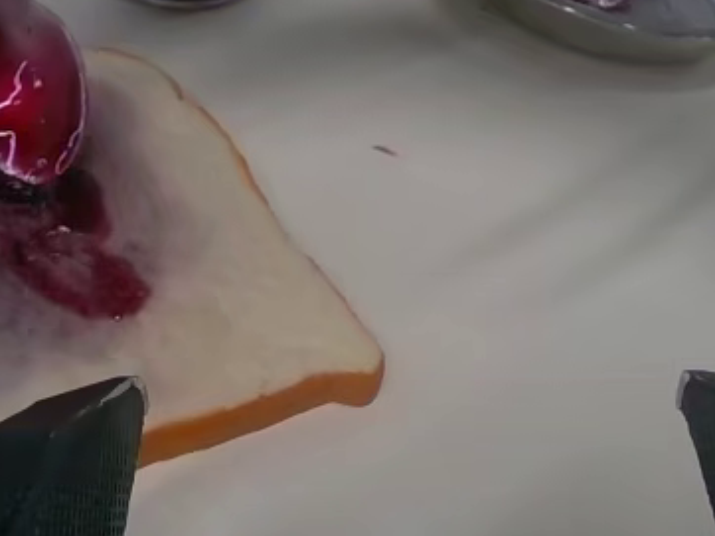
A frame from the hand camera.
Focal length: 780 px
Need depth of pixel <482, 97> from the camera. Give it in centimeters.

About 26.6 centimeters.

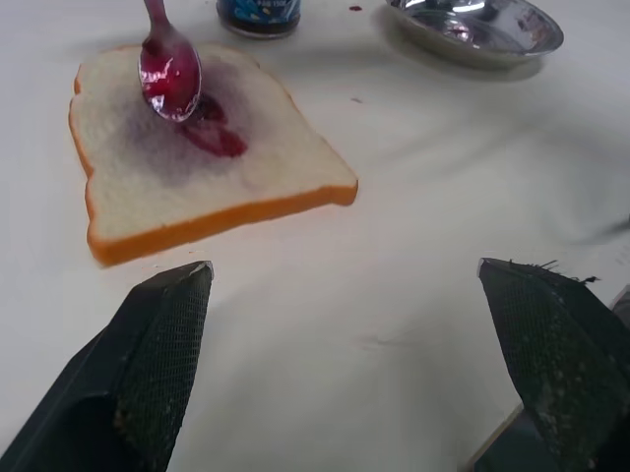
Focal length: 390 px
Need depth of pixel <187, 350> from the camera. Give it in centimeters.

About 8.4 centimeters.

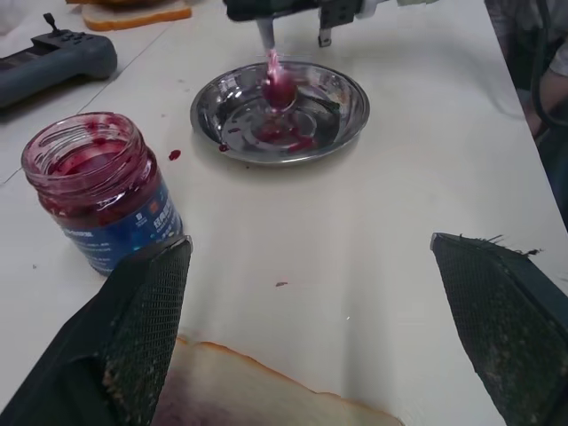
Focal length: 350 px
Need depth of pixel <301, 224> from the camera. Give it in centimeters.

About 23.6 centimeters.

